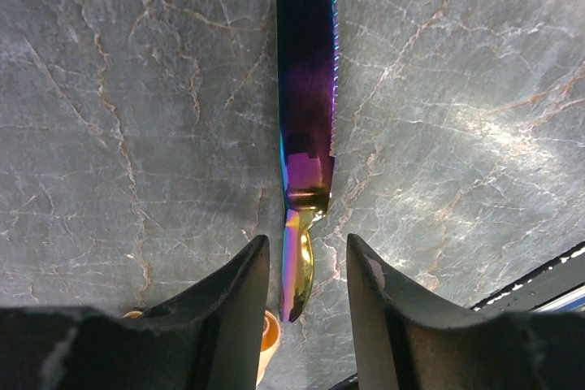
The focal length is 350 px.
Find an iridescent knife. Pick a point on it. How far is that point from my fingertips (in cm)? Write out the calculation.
Where the fingertips would meet: pixel (306, 240), depth: about 14.9 cm
Iridescent knife: pixel (309, 18), depth: about 9.2 cm
Forward = object depth - fingertip depth = 9.2 - 14.9 = -5.7 cm
Right of the fingertips: about 0.1 cm
Down from the fingertips: about -6.6 cm
Straight-line distance = sqrt(forward^2 + right^2 + down^2) = sqrt((-5.7)^2 + 0.1^2 + (-6.6)^2) = 8.7 cm
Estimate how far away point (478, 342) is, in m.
0.04
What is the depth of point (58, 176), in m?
0.13
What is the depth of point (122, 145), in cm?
11.8
